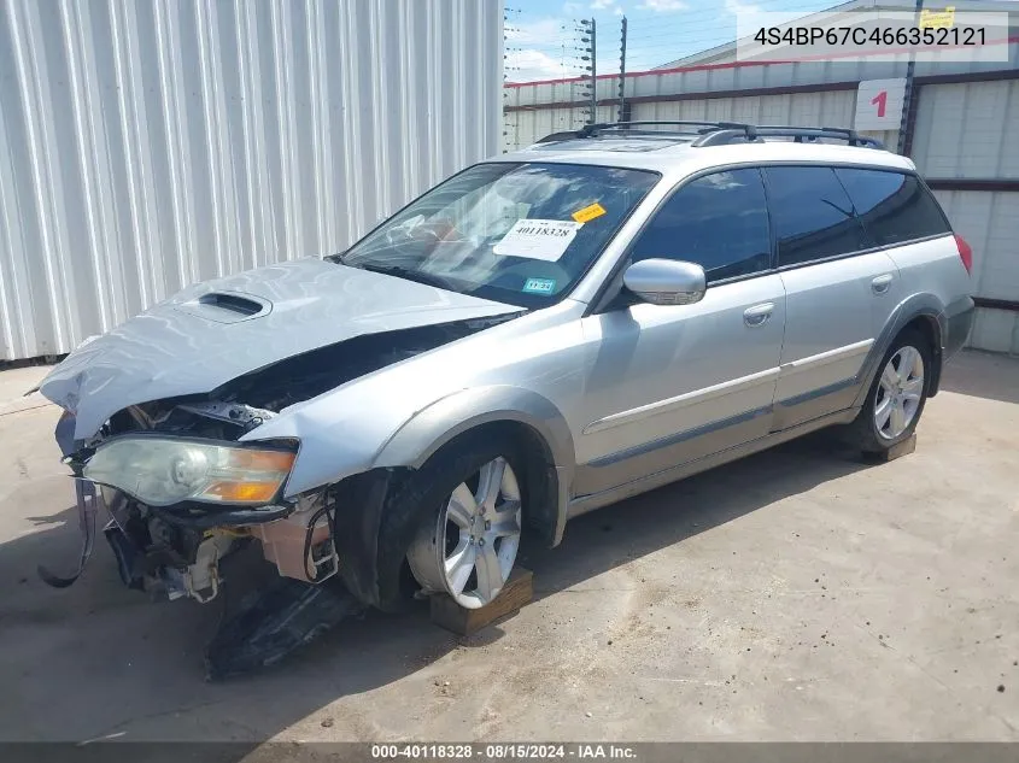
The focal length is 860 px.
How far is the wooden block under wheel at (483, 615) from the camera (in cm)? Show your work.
Edges: (432, 621), (533, 587)
True size: about 40.2 cm
Apparent size = sqrt((533 - 432)^2 + (621 - 587)^2) = 107 px
Distance = focal length * true size / apparent size = 860 * 40.2 / 107 = 323.1 cm
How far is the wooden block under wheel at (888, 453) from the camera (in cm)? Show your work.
Edges: (863, 458), (916, 435)
True size: about 34.6 cm
Apparent size = sqrt((916 - 863)^2 + (458 - 435)^2) = 58 px
Distance = focal length * true size / apparent size = 860 * 34.6 / 58 = 513.0 cm
